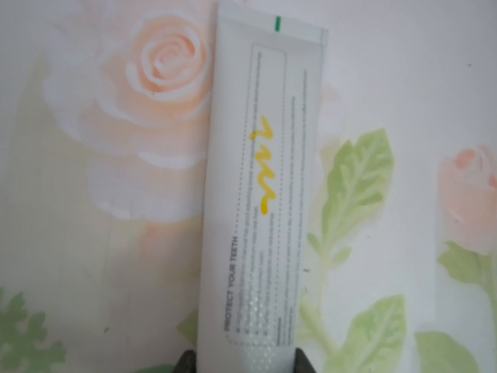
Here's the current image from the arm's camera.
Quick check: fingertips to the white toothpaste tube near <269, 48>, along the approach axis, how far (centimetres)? Roughly 6.2 cm ahead of the tips.
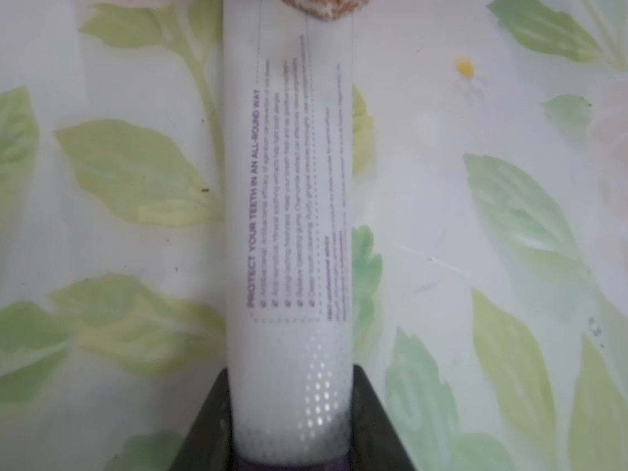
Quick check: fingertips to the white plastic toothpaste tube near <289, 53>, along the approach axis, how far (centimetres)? Roughly 5.9 cm ahead of the tips.
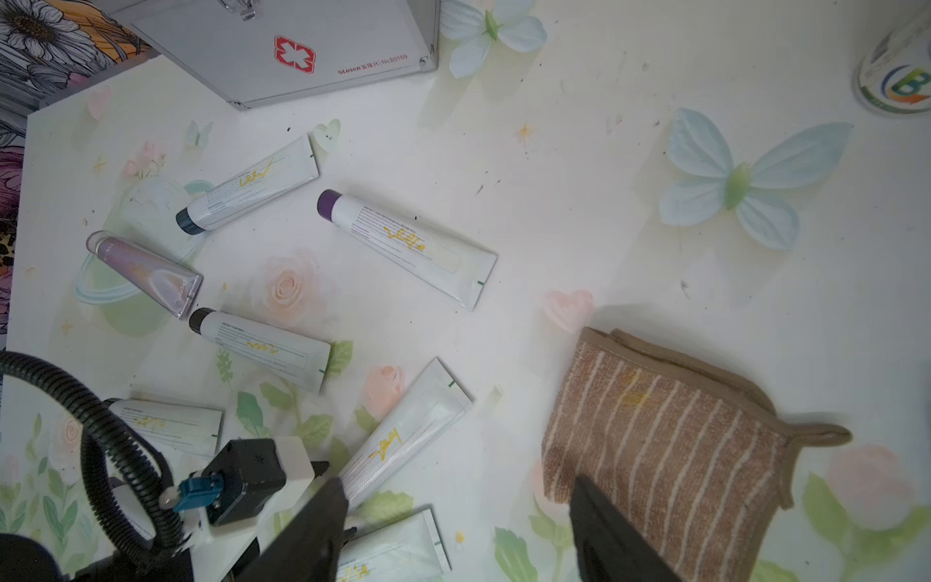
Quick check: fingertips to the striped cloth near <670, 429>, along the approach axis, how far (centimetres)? Roughly 10.1 cm ahead of the tips.
